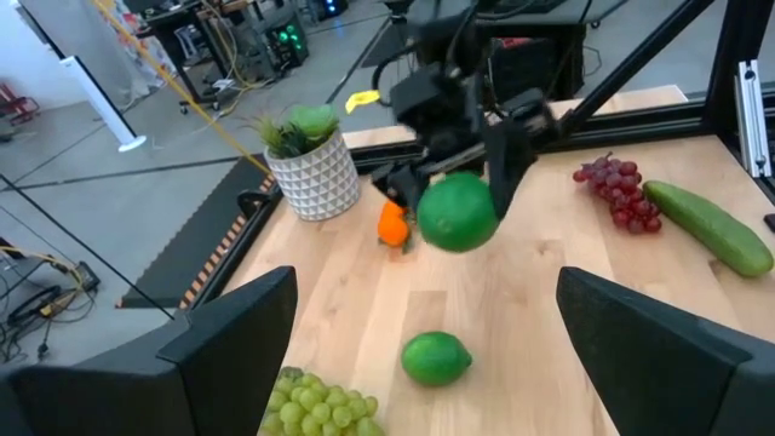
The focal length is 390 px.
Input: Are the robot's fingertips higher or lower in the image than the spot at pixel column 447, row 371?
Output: Higher.
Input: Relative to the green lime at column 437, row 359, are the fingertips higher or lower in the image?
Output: Higher.
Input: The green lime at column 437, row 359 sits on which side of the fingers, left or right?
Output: Right.
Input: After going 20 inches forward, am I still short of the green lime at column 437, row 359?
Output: No.
